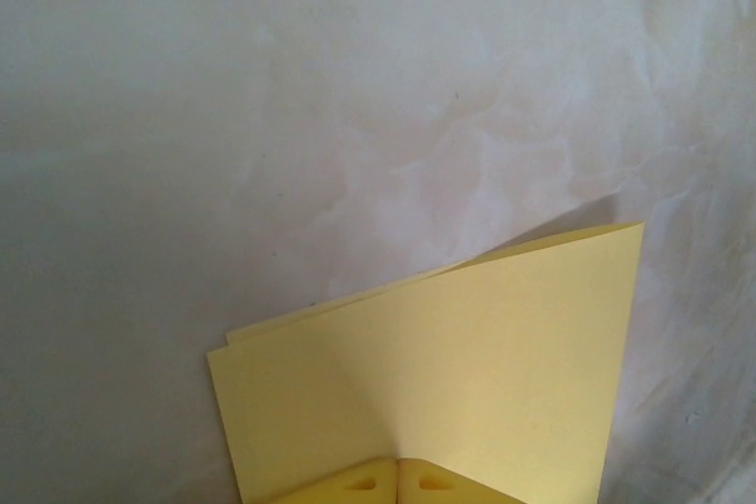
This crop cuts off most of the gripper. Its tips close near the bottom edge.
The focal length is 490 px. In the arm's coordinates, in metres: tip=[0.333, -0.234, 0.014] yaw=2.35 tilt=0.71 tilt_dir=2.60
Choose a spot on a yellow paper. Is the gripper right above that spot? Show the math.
Yellow paper: at (477, 368)
Where the gripper would land: (393, 481)
Gap right in the image: about 0.021 m
Gap up in the image: about 0.019 m
Image right, in the arm's axes = (cos(yaw), sin(yaw)) = (cos(2.35), sin(2.35)) = (-0.703, 0.711)
Image up, in the arm's axes = (-sin(yaw), cos(yaw)) = (-0.711, -0.703)
Move = gap right * image right + gap up * image up = 0.021 * (-0.703, 0.711) + 0.019 * (-0.711, -0.703) = (-0.028, 0.002) m
New position = tip + move = (0.333, -0.234) + (-0.028, 0.002) = (0.305, -0.232) m
Length of the move = sqrt((-0.028)^2 + 0.002^2) = 0.028 m
Lined up (within 0.02 m)? 0.028 >= 0.02, so no
